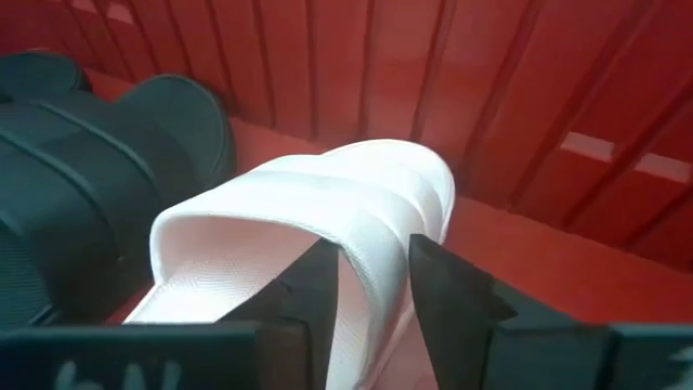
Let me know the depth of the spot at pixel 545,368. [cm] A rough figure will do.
It's 5 centimeters away.
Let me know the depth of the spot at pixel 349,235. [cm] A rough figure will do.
It's 10 centimeters away.
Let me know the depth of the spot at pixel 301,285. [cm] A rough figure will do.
It's 7 centimeters away.
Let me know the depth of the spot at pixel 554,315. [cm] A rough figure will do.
It's 6 centimeters away.
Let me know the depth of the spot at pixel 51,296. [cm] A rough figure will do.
It's 14 centimeters away.
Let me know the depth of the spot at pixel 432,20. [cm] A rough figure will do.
It's 15 centimeters away.
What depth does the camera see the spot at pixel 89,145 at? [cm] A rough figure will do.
I'd say 16 centimeters.
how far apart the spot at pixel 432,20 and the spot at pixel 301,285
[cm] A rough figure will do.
The distance is about 13 centimeters.
